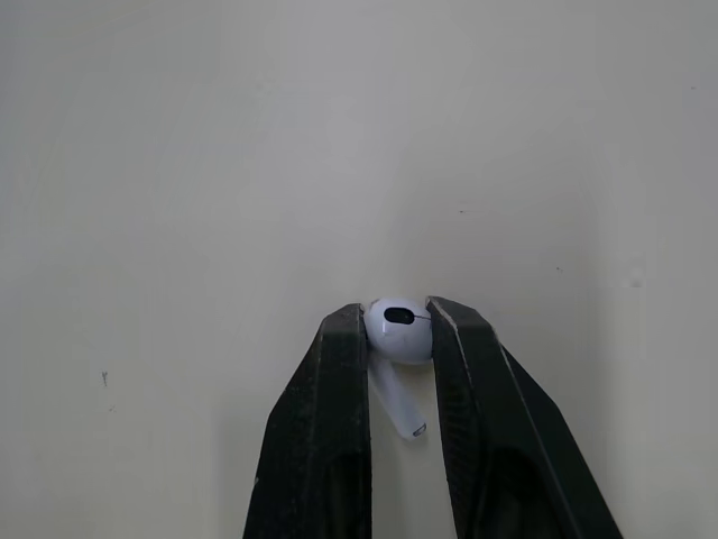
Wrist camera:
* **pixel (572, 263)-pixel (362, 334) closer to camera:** Pixel (362, 334).
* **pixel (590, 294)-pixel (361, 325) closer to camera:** Pixel (361, 325).
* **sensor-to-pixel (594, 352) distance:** 10.3 centimetres.
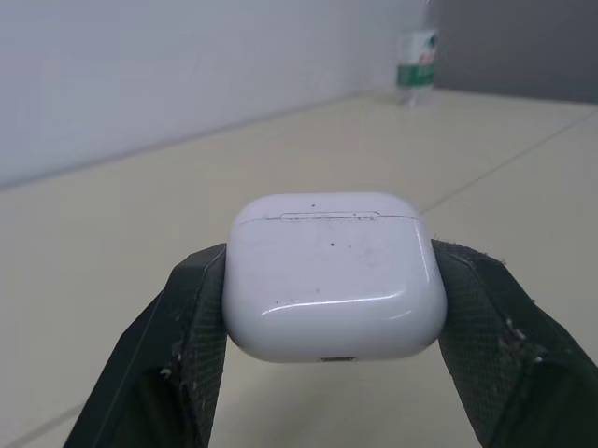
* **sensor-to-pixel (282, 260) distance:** 8.5 centimetres.
